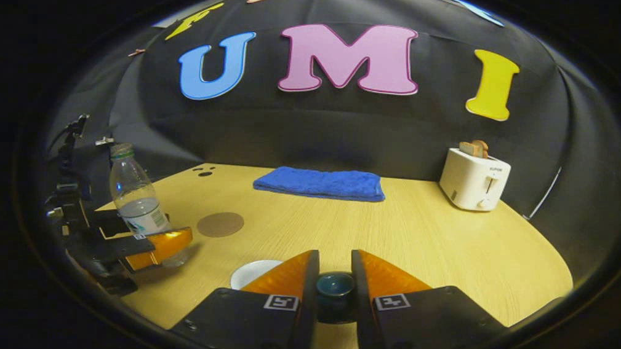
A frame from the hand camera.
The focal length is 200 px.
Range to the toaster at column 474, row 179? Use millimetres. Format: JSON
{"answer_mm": 334}

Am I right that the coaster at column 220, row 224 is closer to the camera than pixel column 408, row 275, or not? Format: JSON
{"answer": false}

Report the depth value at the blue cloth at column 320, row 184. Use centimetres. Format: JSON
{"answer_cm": 53.8}

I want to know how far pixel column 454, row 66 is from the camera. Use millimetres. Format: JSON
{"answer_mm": 374}

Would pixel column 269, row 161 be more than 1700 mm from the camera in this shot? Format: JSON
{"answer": false}

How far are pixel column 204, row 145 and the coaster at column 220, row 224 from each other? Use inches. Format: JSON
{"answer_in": 20.8}

